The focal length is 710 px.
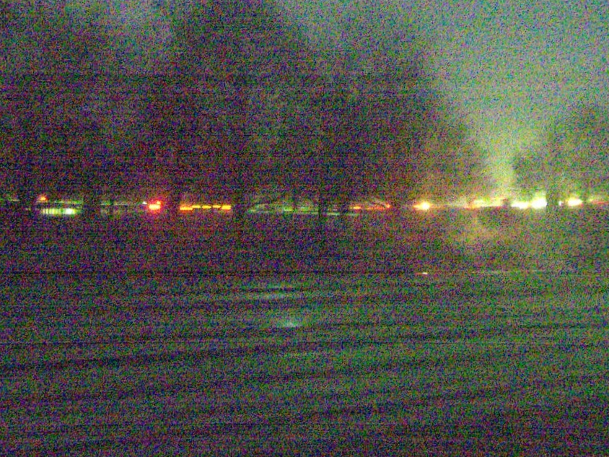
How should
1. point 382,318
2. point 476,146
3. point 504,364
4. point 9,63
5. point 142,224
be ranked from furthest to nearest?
1. point 142,224
2. point 476,146
3. point 9,63
4. point 504,364
5. point 382,318

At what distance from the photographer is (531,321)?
415cm

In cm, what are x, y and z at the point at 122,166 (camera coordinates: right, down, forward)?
(-612, -199, 2343)

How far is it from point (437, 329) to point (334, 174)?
28124mm

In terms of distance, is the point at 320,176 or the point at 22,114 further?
the point at 320,176

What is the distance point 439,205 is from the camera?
31576mm

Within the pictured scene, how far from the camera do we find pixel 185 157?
27697 mm

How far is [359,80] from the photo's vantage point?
31389mm

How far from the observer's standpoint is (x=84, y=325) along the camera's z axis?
2.67 meters

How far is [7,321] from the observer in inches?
99.0

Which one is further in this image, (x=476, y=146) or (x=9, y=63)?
(x=476, y=146)

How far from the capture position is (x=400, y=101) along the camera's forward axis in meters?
30.9

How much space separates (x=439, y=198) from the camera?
31.6m

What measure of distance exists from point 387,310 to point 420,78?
31.4 meters

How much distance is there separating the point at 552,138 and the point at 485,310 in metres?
45.5

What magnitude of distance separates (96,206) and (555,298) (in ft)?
175

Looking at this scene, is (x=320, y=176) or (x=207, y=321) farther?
(x=320, y=176)

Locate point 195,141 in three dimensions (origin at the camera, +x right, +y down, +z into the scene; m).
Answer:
(-4.44, -3.41, 28.59)

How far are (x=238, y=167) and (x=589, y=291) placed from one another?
3522cm

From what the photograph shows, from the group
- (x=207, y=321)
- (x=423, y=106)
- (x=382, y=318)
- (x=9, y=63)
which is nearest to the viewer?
(x=207, y=321)

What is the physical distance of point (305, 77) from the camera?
3251 centimetres

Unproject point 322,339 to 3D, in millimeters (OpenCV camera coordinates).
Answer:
(82, 503, 3361)

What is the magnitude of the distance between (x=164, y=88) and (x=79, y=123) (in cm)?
340
